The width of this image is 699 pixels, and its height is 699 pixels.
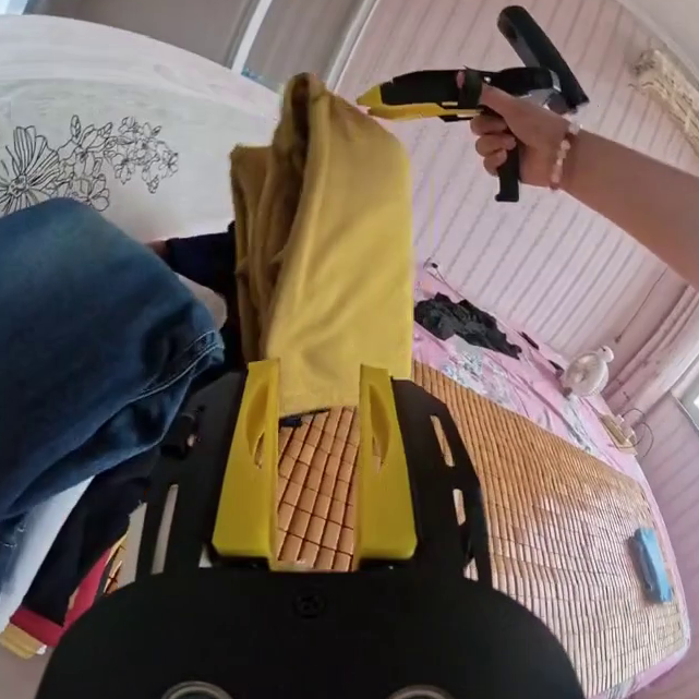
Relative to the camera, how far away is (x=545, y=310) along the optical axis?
189.2cm

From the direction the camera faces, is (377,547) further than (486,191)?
No

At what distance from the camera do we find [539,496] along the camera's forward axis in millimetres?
656

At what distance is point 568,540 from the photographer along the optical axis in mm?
563

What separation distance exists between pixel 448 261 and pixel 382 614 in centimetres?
202.1

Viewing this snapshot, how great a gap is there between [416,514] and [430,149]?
6.258 ft

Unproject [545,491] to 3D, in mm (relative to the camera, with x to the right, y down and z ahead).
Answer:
(538, 372, 683)

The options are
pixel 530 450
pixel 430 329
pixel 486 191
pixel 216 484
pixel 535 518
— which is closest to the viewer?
pixel 216 484

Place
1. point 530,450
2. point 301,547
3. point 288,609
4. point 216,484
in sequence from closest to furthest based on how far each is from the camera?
point 288,609, point 216,484, point 301,547, point 530,450

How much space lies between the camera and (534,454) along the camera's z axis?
804mm

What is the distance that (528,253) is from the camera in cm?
172.2

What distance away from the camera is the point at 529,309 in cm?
191.7

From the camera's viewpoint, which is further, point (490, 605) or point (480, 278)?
point (480, 278)

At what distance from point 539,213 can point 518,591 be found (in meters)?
1.908

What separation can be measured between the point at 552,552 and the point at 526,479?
0.210m

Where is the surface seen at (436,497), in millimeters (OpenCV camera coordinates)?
(23, 37, 71)

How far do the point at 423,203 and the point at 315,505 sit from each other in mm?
1753

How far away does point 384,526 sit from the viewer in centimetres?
6.4

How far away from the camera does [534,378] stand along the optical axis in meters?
1.304

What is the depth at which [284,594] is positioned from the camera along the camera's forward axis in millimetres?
44

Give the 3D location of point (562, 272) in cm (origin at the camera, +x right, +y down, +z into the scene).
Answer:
(140.8, -51.5, 172.9)

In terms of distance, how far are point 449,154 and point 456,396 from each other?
1.416 metres

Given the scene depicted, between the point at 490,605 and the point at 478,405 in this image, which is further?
the point at 478,405
